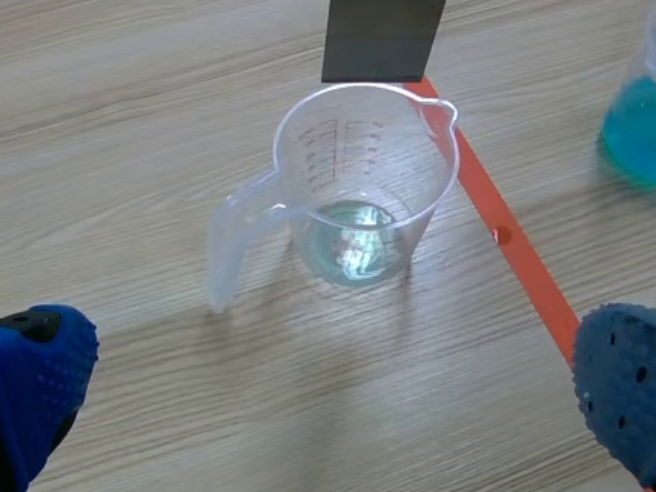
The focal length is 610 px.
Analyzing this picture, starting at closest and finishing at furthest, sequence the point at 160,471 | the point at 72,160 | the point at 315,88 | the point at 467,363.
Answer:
the point at 160,471, the point at 467,363, the point at 72,160, the point at 315,88

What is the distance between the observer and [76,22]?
1.579ft

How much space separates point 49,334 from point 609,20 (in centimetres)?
51.5

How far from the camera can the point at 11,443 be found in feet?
0.277

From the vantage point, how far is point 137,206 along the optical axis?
0.393 meters

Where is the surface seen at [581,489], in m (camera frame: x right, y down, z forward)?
(0.132, 0.127, 0.311)

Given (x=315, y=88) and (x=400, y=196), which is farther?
(x=315, y=88)

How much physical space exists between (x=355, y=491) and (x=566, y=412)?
0.124 metres

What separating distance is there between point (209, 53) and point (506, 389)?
1.057ft

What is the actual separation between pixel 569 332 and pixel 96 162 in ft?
1.058

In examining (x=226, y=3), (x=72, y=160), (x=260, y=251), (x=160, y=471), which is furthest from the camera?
(x=226, y=3)

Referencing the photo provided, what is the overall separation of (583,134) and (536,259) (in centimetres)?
11.0

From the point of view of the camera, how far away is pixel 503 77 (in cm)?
46.2

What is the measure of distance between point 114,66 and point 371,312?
0.898ft

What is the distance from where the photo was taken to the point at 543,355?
348 millimetres

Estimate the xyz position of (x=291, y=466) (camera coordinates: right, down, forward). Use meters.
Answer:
(-0.020, 0.117, 0.311)

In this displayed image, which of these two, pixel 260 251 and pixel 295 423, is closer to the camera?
pixel 295 423

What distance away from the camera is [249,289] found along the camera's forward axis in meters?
0.364

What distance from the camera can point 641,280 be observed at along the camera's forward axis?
1.236 ft

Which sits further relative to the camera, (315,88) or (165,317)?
(315,88)

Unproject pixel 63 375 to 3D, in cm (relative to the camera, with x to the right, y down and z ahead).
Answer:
(-4.4, 2.2, 9.6)

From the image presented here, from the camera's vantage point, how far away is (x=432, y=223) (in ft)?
1.289

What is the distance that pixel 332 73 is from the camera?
42.4 cm
